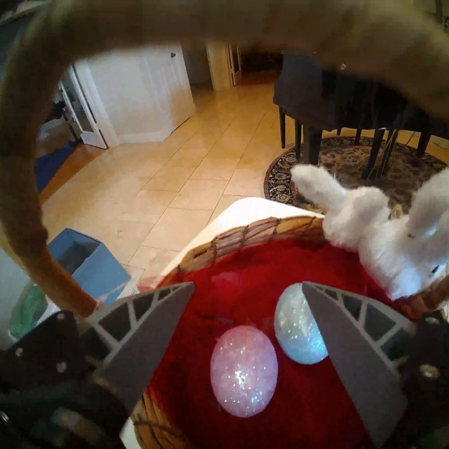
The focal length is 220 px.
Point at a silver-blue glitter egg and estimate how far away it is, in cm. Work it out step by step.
Position in the image: (297, 326)
Edges: (282, 293), (309, 364)
Span in pixels = sqrt((309 - 282)**2 + (364 - 293)**2) = 76 px
Physical span ~ 4.7 cm
Distance = focal length * physical span / span in pixels = 220 * 4.7 / 76 = 13.6 cm
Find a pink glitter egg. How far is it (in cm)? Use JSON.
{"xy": [244, 369], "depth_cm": 11.1}
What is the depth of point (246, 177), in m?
1.94
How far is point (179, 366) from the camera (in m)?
0.14
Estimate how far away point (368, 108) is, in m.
0.84
